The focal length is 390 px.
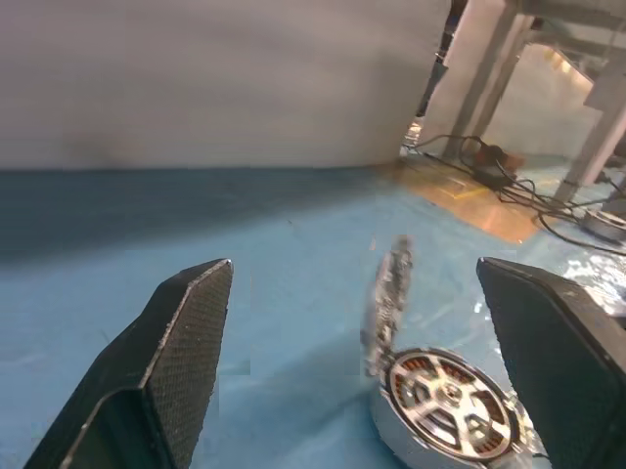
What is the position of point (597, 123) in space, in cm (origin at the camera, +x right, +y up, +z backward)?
(61.6, 25.1, -82.9)

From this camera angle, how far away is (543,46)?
1.020 meters

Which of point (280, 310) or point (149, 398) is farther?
point (280, 310)

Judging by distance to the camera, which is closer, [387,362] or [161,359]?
[161,359]

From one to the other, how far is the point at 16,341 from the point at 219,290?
0.737 feet

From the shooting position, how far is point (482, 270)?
0.101 meters

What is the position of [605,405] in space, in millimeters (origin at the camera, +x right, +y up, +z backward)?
(46, -27, -60)

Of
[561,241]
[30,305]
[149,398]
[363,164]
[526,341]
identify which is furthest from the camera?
[363,164]

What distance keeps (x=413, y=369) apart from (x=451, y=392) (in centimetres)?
2.7

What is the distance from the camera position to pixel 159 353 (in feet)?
0.208

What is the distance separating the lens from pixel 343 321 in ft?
1.097

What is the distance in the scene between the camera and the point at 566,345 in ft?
0.223

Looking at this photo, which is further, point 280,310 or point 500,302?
point 280,310

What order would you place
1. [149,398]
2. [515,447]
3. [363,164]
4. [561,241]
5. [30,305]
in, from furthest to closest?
[363,164]
[561,241]
[30,305]
[515,447]
[149,398]

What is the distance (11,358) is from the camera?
22.8cm

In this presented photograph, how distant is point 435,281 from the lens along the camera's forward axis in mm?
438

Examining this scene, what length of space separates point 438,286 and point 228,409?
0.917ft

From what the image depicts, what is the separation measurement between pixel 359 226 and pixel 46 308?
36.8cm

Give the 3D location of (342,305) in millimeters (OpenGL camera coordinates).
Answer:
(26, -62, -356)

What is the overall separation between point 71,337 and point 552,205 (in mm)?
944

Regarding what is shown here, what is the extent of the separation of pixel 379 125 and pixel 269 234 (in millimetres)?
445

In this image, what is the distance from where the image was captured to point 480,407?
0.242m

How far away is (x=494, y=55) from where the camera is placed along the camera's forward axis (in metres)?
0.914
